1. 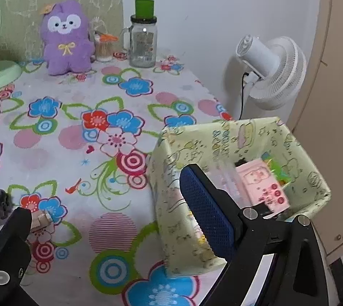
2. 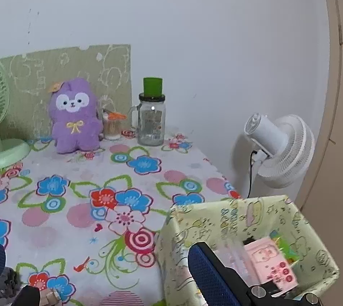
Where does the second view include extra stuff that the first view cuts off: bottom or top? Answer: Top
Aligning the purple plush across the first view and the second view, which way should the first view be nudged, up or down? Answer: Down
